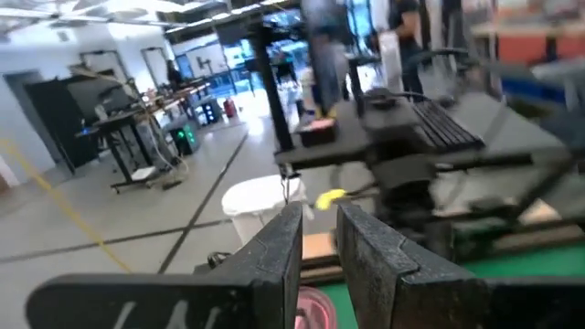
Input: Camera distance of the spot at (x=222, y=120), in m?
Output: The distance between the lens and the spot at (x=222, y=120) is 5.56 meters.
Input: What's the camera's distance to the spot at (x=491, y=144), in m?
Output: The spot at (x=491, y=144) lies at roughly 0.80 meters from the camera.
Input: camera to the spot at (x=529, y=124) distance pls
In m, please.
Output: Seen from the camera, the spot at (x=529, y=124) lies at a depth of 0.85 meters.
Input: Tell me if the spot at (x=149, y=74) is beyond 3 meters from the camera.
Output: Yes
Input: Can you tell me whether the spot at (x=204, y=149) or the spot at (x=128, y=151) is closer to the camera?
Output: Looking at the spot at (x=204, y=149) and the spot at (x=128, y=151), the camera sits closer to the spot at (x=128, y=151).
